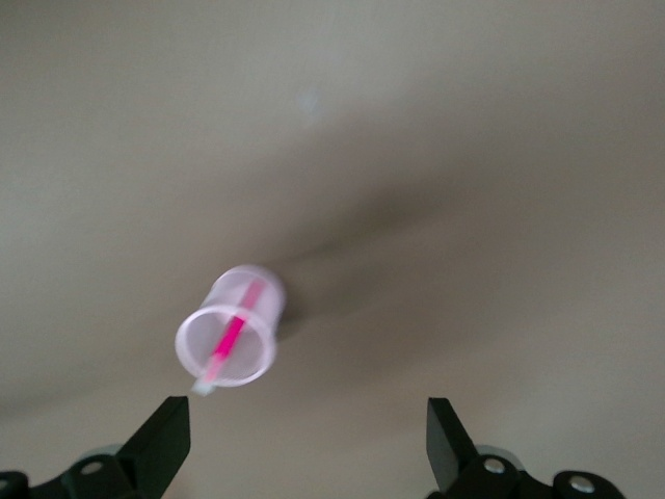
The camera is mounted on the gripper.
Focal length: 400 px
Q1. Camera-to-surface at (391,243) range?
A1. Around 435 mm

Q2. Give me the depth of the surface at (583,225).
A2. Around 420 mm

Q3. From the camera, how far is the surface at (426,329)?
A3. Around 479 mm

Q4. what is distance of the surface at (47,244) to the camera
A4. Around 447 mm

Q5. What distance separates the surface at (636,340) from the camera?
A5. Around 477 mm

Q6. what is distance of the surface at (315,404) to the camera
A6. Around 533 mm

